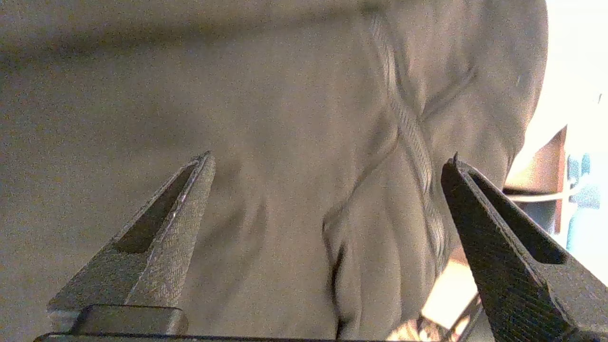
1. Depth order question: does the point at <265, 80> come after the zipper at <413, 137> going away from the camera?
Nope
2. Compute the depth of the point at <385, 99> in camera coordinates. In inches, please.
Around 8.4 in
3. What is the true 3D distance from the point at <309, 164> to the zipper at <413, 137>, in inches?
Around 4.0 in
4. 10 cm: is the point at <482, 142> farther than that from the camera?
Yep
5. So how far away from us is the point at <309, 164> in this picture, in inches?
Around 6.8 in
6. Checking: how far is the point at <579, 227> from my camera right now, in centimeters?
Around 108.2 cm
